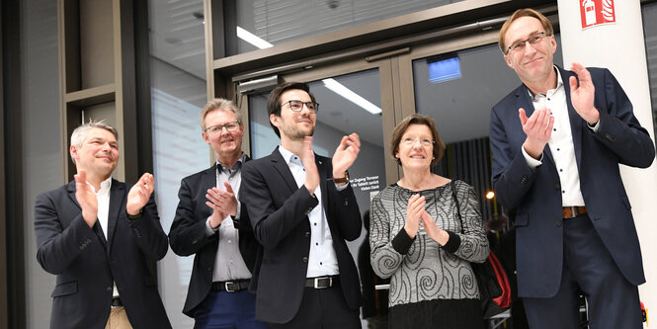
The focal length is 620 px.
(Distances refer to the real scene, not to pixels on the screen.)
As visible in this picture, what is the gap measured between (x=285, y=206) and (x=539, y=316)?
1148 millimetres

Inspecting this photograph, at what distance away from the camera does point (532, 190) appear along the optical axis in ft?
8.30

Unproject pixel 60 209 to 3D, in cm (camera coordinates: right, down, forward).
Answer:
(-142, 24, 329)

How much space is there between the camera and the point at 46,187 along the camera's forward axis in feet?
16.5

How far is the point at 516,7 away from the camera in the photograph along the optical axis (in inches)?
142

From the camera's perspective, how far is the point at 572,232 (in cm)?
242

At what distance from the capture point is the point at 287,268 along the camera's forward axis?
281 centimetres

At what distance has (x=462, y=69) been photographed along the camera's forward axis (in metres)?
3.77

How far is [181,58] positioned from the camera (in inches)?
186

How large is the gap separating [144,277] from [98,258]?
0.25 m

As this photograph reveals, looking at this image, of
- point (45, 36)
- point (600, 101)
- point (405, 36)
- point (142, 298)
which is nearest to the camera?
point (600, 101)

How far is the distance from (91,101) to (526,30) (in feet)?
11.5

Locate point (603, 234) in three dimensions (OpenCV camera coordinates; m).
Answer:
(1.04, 0.26, 2.33)

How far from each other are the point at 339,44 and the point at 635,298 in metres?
2.41

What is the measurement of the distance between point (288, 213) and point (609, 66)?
1510mm

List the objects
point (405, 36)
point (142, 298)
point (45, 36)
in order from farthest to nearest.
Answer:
point (45, 36), point (405, 36), point (142, 298)

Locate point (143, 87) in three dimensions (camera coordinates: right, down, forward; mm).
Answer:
(-1419, -592, 4750)

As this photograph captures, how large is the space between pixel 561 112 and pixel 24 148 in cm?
436

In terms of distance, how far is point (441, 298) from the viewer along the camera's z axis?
8.82 feet

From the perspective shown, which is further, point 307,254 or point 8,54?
point 8,54

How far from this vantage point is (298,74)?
429 cm

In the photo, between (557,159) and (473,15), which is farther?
(473,15)

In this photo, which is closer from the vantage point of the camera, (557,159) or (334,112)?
(557,159)
